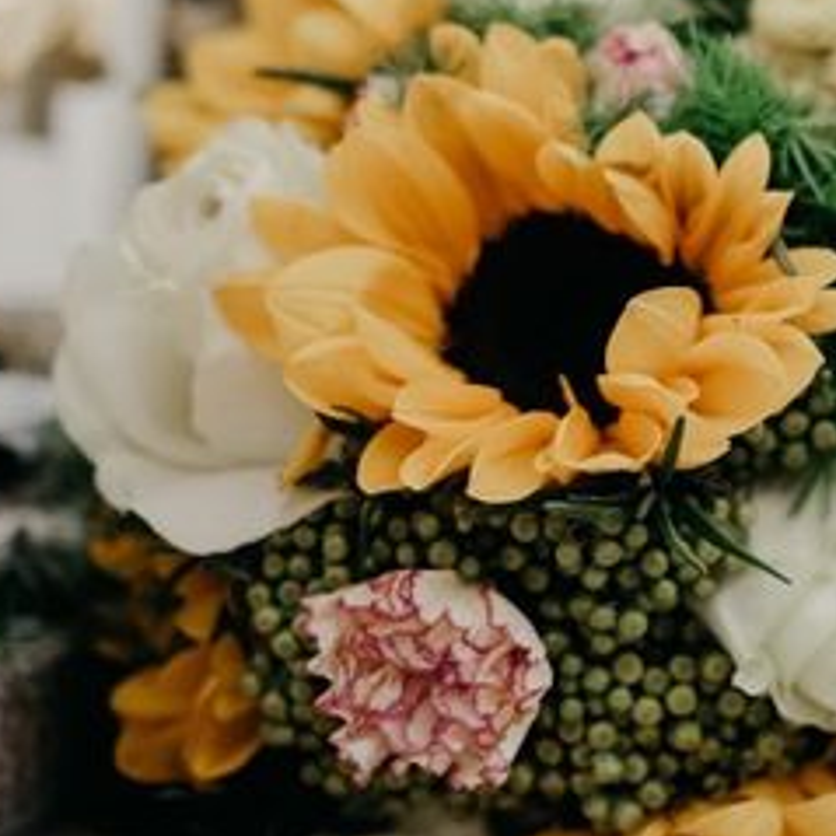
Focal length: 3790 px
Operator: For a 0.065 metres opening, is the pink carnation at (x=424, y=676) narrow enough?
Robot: Yes
